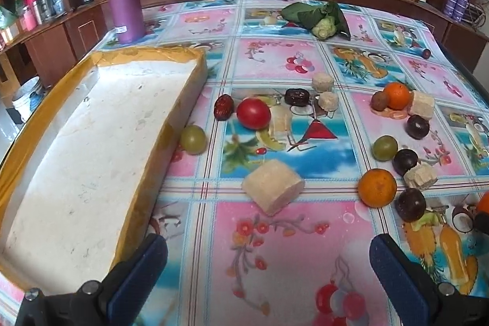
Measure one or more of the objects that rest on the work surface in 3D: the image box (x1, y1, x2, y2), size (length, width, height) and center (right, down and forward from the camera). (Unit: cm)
beige food chunk: [242, 160, 305, 216]; [3.5, 2.9, 3.1]; [2.0, 2.1, 17.3] cm
dark purple grape: [395, 188, 427, 222]; [2.4, 1.9, 2.1]; [13.2, 3.7, 16.2] cm
green grape: [180, 125, 207, 155]; [2.2, 2.0, 1.8]; [-4.5, -1.9, 21.5] cm
green grape: [372, 135, 398, 161]; [2.3, 1.9, 1.9]; [12.8, -1.1, 20.1] cm
red tomato: [236, 98, 271, 130]; [3.0, 2.2, 2.5]; [0.9, -4.2, 22.6] cm

